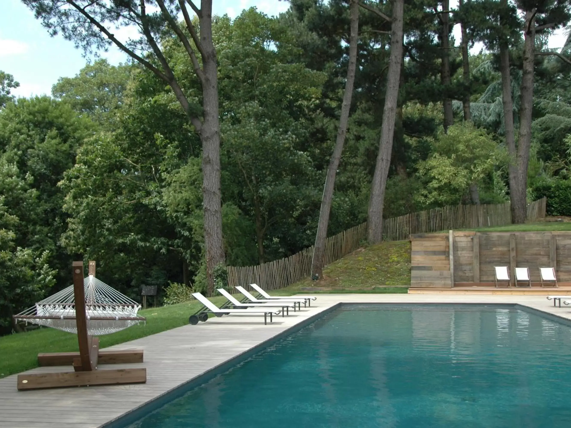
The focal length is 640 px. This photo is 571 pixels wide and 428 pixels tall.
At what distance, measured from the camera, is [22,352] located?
913cm

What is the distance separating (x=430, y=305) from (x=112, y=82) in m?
39.7

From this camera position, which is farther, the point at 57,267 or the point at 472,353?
the point at 57,267

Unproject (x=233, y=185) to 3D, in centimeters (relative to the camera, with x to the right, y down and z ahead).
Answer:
(-199, -108, 2445)

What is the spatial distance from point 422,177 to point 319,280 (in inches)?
319

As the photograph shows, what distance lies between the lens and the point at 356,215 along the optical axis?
27.7 meters

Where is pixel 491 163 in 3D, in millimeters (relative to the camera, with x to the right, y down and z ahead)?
(8252, -2025, 25672)

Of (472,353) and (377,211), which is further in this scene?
(377,211)

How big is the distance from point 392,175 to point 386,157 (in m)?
5.90

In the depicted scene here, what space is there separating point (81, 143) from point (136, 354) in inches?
1012

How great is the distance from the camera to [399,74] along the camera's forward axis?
24987 mm

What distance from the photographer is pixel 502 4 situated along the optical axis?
2519cm

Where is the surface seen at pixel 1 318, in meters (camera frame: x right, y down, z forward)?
(-9.03, 3.34, 20.31)

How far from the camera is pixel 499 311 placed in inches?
606

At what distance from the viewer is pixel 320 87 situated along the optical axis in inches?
1023

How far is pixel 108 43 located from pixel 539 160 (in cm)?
2510

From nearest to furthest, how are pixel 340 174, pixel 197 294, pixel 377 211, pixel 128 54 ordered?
pixel 197 294, pixel 128 54, pixel 377 211, pixel 340 174

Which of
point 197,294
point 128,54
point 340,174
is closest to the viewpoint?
point 197,294

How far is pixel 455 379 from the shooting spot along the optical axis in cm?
783

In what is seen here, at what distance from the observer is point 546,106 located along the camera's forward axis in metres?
34.8

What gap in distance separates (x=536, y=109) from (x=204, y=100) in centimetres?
2326

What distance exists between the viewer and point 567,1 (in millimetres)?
25899
